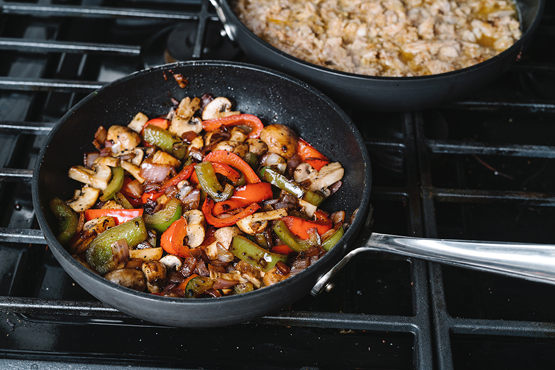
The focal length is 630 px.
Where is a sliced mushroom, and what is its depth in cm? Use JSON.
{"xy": [259, 221], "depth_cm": 47.6}
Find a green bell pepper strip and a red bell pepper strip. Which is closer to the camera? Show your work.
Green bell pepper strip: at (290, 186), depth ≈ 50.1 cm
Red bell pepper strip: at (236, 122), depth ≈ 55.7 cm
Comparison: 50.1 < 55.7
Closer to the camera: green bell pepper strip
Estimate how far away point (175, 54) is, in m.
0.64
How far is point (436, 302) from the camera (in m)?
0.47
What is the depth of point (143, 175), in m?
0.52
